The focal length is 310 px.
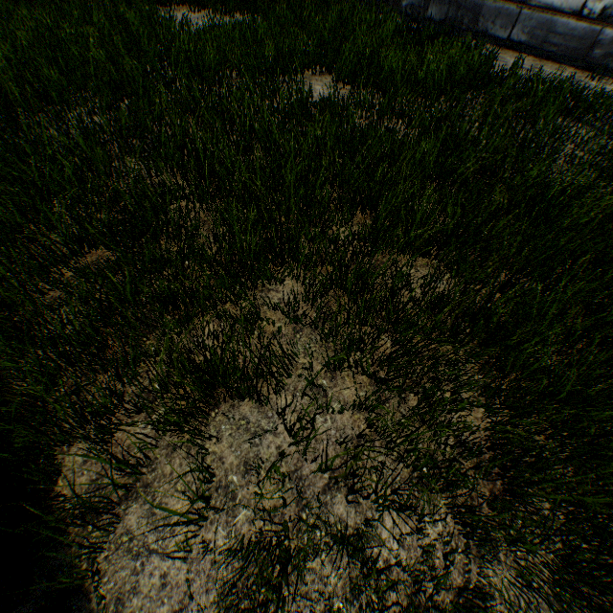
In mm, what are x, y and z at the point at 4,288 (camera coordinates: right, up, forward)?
(-2681, 157, 2719)

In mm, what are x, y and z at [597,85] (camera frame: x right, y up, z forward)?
(6006, 4561, 6332)

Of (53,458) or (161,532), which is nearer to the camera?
(161,532)

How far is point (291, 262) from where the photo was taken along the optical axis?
3.46 metres

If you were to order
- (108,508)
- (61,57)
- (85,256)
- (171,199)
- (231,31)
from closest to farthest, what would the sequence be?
(108,508) < (85,256) < (171,199) < (61,57) < (231,31)

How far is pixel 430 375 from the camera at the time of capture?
2.75 metres

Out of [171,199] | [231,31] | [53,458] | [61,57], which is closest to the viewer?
[53,458]

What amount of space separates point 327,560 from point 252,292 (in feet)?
7.45

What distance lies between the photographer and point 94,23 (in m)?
6.54

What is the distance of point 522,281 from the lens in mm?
3453

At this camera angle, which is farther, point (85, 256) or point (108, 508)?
point (85, 256)

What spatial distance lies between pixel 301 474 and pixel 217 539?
665 mm

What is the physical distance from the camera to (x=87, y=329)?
251cm

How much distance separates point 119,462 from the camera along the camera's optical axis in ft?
6.36

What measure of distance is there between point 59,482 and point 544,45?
12192 millimetres

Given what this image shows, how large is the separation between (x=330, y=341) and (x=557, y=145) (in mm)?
4834

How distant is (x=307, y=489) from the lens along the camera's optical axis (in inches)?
86.8

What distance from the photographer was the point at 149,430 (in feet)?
7.82

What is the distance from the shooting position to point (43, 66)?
5.52m

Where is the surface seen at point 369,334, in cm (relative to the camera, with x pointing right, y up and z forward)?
(54, -24, 262)

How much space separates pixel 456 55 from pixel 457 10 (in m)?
3.89

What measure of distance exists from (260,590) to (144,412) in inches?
59.4

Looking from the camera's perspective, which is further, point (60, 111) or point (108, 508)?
point (60, 111)
